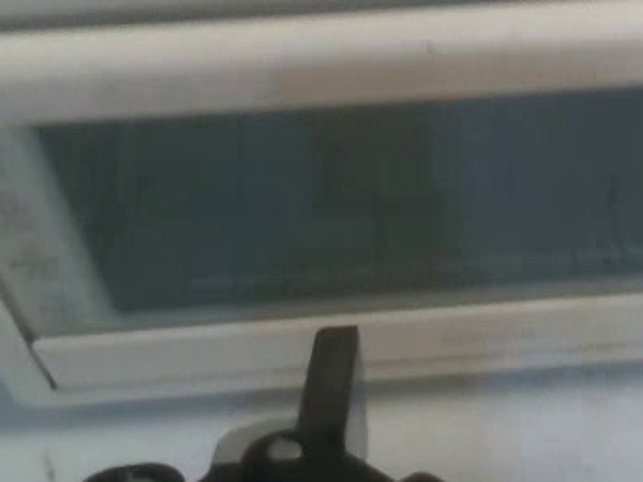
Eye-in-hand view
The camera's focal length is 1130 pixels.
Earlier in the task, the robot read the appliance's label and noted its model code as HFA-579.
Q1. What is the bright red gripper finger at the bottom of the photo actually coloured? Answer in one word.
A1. Black

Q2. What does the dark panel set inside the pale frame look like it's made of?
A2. Glass or glossy plastic

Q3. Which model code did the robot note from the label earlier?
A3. The model code it noted was HFA-579.

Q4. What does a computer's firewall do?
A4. Filters network traffic

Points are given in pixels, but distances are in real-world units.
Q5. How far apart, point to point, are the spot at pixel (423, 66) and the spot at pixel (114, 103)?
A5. 80 mm

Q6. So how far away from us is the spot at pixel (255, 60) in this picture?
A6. 283 mm

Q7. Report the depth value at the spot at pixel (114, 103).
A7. 292 mm

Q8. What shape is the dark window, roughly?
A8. A long, slanted rectangle

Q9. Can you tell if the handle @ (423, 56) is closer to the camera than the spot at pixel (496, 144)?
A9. Yep

